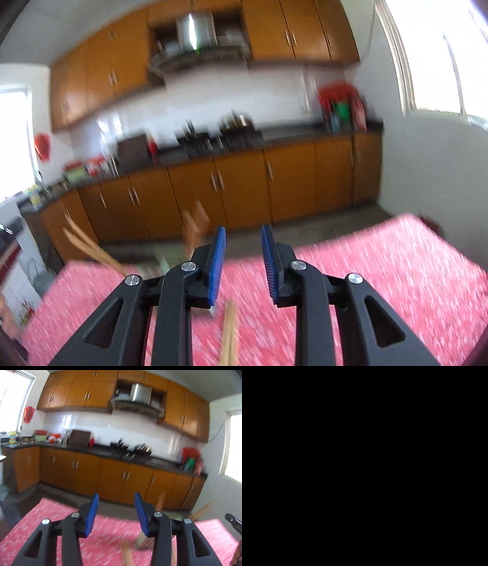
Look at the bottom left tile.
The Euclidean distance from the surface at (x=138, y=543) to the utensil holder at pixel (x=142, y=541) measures three centimetres.
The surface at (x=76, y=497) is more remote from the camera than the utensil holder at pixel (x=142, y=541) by one hundred twenty-two centimetres.
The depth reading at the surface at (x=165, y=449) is one hundred ninety centimetres.
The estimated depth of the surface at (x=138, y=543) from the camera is twenty-eight centimetres.
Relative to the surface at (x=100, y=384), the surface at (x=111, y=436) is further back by fifty-seven centimetres.
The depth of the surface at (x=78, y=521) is seven centimetres.
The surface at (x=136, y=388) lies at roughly one hundred thirty-four centimetres from the camera.
